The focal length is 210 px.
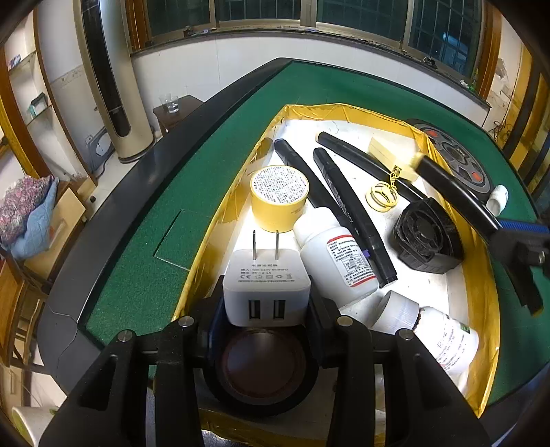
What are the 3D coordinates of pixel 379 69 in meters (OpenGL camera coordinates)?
(0.701, 0.963, -0.887)

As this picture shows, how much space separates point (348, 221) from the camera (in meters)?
0.149

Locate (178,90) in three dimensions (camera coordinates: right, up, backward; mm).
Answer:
(-673, 1068, -1312)

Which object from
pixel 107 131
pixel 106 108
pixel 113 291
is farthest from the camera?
pixel 107 131

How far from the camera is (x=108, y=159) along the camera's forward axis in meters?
1.483

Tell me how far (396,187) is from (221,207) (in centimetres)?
16.8

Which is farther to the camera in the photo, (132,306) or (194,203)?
(194,203)

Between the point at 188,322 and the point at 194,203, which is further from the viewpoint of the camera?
the point at 194,203

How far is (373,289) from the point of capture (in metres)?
0.100

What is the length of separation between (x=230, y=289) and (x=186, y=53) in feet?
5.489

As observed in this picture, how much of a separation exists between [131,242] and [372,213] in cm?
20.5

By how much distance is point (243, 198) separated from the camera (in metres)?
0.149

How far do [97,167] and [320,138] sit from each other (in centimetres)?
197.1

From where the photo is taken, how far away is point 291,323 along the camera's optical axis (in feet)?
0.308

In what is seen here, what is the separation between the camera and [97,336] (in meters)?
0.104

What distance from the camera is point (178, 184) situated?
189 mm

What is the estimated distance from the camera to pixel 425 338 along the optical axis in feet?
0.253

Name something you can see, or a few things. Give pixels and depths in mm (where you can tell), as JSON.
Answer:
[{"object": "white two-port USB wall charger", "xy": [266, 286], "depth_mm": 92}, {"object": "gold-walled tray", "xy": [481, 268]}]
